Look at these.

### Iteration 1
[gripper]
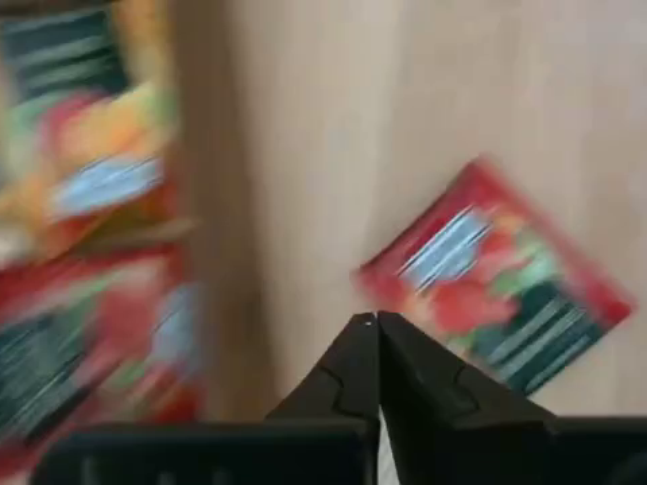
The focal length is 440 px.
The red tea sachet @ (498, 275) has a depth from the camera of 169mm.
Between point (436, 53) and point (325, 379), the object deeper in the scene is point (436, 53).

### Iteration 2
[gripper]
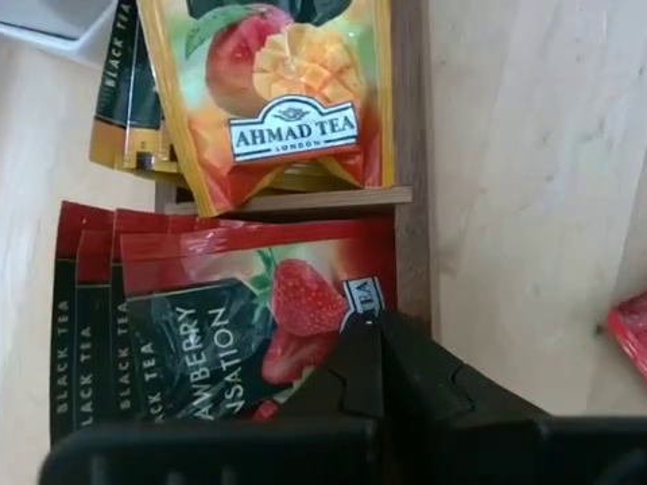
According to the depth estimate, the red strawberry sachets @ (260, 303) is 95mm from the camera.
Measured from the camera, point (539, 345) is 132mm away.
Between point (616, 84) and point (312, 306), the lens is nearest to point (312, 306).
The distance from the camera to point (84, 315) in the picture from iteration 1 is 155mm.
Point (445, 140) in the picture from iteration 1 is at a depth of 177mm.
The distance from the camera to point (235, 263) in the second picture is 95mm.
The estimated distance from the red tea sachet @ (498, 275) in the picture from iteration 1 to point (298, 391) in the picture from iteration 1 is 126mm.
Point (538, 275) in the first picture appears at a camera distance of 165mm.
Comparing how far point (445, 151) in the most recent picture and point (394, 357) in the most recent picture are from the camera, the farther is point (445, 151) in the most recent picture.
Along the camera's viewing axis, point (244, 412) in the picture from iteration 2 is 93mm out.
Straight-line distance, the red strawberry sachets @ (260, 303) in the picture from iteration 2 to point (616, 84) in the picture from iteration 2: 121mm.
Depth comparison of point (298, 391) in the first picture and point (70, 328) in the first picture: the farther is point (70, 328) in the first picture.
